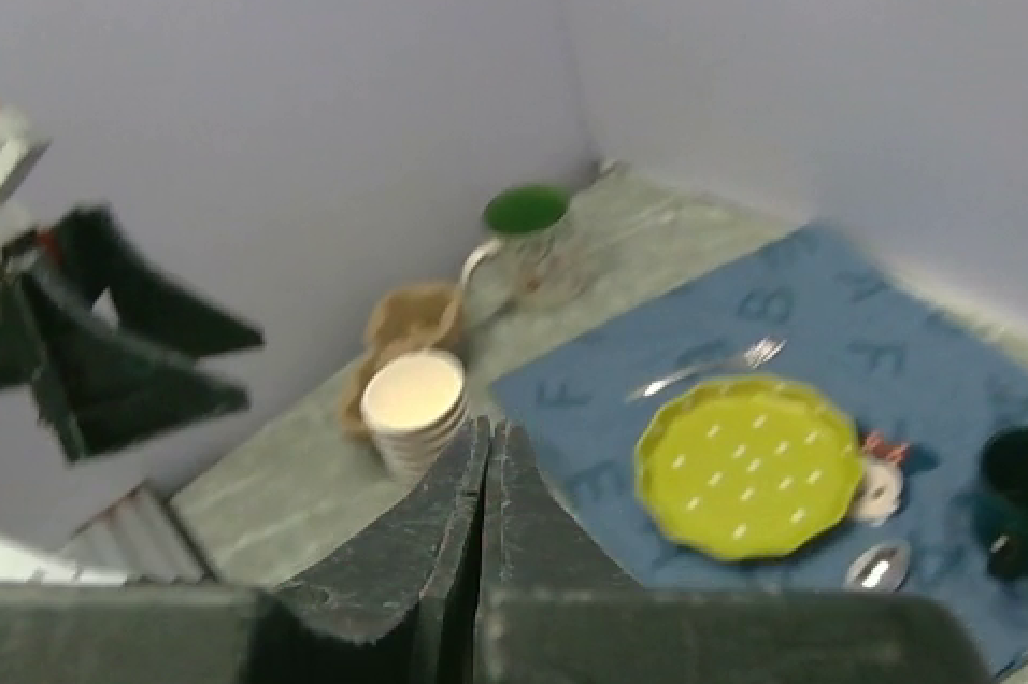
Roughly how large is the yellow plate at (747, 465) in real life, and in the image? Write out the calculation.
Physical size: about 19.4 cm
Edges: (638, 475), (861, 461)
Apparent size = sqrt((861 - 638)^2 + (475 - 461)^2) = 223 px
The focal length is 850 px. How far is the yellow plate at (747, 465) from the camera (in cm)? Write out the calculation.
Distance from the camera = focal length * physical size / apparent size = 850 * 19.4 / 223 = 73.9 cm
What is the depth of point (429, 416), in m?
0.70
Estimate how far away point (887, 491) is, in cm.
71.1
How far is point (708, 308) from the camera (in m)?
0.92
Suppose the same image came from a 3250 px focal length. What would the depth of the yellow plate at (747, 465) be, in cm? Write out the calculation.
Distance from the camera = focal length * physical size / apparent size = 3250 * 19.4 / 223 = 282.7 cm
